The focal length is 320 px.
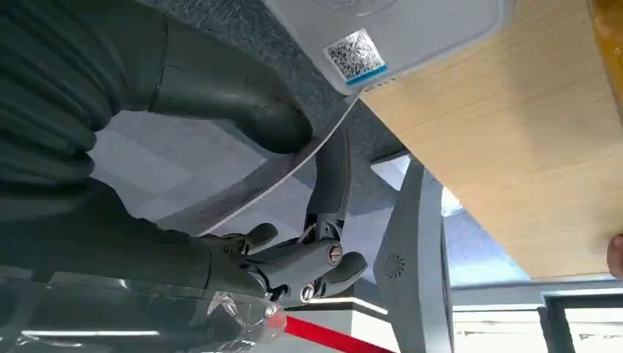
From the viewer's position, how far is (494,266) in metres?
2.556

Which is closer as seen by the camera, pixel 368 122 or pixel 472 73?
pixel 472 73

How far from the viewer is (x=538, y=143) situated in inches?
8.70

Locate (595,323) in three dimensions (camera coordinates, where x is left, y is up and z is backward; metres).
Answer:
(-2.290, -1.167, -2.549)

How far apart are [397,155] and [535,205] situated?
1.165m

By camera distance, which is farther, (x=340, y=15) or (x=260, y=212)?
(x=260, y=212)

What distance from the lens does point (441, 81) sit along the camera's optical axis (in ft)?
0.621

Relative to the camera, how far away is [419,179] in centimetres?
131.5

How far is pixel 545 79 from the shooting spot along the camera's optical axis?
177 mm

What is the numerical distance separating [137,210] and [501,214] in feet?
8.952

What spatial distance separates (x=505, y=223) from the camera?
1.077 feet

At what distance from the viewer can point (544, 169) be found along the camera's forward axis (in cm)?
24.6

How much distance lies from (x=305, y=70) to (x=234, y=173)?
939mm

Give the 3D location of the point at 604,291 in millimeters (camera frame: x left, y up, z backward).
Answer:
(-2343, -904, -2526)

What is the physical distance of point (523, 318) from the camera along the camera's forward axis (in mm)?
2870

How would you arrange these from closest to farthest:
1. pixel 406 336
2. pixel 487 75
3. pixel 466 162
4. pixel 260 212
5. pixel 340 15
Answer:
pixel 340 15 → pixel 487 75 → pixel 466 162 → pixel 406 336 → pixel 260 212

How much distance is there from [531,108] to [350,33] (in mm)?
134

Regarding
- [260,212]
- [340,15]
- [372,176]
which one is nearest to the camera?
[340,15]

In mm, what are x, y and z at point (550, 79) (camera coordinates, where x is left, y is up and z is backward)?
(-134, 56, -177)

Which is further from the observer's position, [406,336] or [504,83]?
[406,336]

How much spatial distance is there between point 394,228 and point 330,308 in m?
2.234

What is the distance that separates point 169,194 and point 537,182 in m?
2.291

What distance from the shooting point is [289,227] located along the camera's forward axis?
97.89 inches
